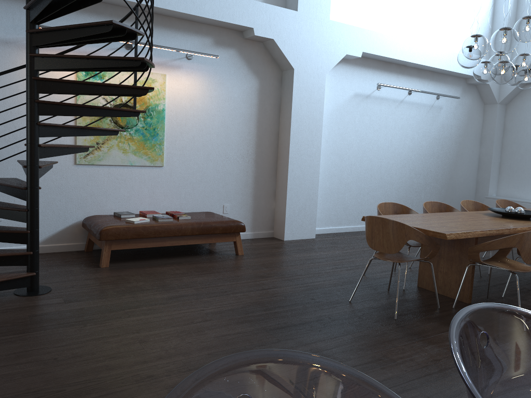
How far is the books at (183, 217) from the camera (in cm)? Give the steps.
Opposite edges: (173, 218), (191, 216)
Actual size ≈ 21.7 cm
Size in pixels = √((191 − 173)² + (218 − 216)²) = 18 px
Focal length ≈ 460 px
Depth = focal length × actual size ÷ size in pixels = 460 × 21.7 ÷ 18 = 554.6 cm
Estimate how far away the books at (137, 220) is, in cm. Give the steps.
Opposite edges: (125, 221), (149, 219)
Actual size ≈ 28.4 cm
Size in pixels = √((149 − 125)² + (221 − 219)²) = 24 px
Depth = focal length × actual size ÷ size in pixels = 460 × 28.4 ÷ 24 = 544.3 cm
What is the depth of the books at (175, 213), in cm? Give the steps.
Opposite edges: (166, 214), (184, 213)
Actual size ≈ 23.6 cm
Size in pixels = √((184 − 166)² + (214 − 213)²) = 18 px
Depth = focal length × actual size ÷ size in pixels = 460 × 23.6 ÷ 18 = 603.1 cm
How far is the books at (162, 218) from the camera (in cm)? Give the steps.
Opposite edges: (152, 217), (172, 217)
Actual size ≈ 24.4 cm
Size in pixels = 172 − 152 = 20 px
Depth = focal length × actual size ÷ size in pixels = 460 × 24.4 ÷ 20 = 561.2 cm
